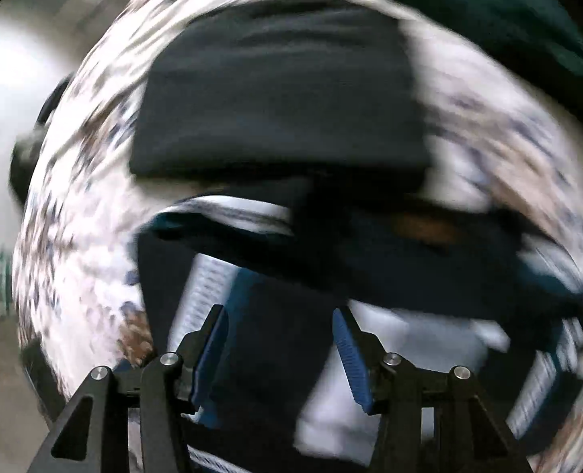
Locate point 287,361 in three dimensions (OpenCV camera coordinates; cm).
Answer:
(-0.2, 9.3, 16.9)

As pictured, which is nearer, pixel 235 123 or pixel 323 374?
pixel 323 374

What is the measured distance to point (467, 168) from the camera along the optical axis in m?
0.199

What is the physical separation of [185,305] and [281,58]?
268mm

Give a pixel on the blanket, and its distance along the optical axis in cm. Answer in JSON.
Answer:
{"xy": [81, 224], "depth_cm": 30.4}

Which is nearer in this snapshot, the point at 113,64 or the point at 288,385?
the point at 288,385

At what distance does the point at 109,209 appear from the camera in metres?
0.283

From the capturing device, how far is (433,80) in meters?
0.218

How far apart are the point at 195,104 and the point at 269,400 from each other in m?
0.300

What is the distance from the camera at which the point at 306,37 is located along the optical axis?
224 mm

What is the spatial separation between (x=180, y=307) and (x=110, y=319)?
0.568 ft

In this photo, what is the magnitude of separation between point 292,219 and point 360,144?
0.085m

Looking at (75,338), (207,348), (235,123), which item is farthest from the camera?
(75,338)

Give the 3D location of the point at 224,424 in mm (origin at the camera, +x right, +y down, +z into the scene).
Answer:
(-59, 172, 173)

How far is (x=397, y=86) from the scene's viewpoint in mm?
196

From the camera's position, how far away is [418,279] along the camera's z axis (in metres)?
0.192

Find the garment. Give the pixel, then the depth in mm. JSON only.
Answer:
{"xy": [282, 352], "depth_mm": 171}

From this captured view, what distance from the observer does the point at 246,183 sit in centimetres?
21.2

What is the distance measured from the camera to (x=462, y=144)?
0.664ft
